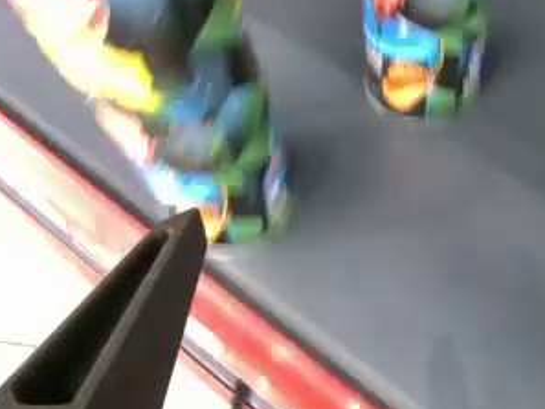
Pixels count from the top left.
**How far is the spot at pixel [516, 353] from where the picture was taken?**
The distance from the camera to the spot at pixel [516, 353] is 0.248 m.

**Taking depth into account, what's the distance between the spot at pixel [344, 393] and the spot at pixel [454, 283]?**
Taking depth into account, the spot at pixel [344, 393] and the spot at pixel [454, 283] are 0.072 m apart.

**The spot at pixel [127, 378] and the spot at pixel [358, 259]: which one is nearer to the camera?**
Of the spot at pixel [127, 378] and the spot at pixel [358, 259], the camera is closer to the spot at pixel [127, 378].

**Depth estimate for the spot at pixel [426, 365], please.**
The spot at pixel [426, 365] lies at roughly 0.253 m from the camera.

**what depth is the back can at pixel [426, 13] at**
Looking through the camera, the back can at pixel [426, 13] is about 0.268 m away.

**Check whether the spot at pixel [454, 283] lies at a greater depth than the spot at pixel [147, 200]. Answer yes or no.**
No.

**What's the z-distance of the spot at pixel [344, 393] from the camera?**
The camera's distance to the spot at pixel [344, 393] comes out to 0.257 m.

